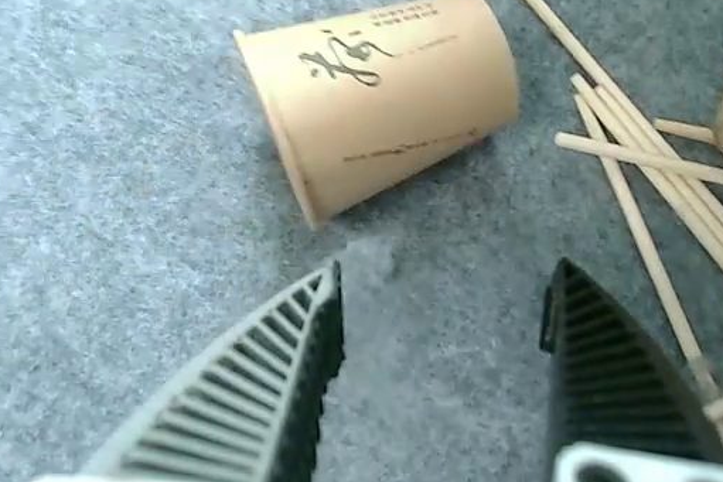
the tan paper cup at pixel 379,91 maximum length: 7.6 cm
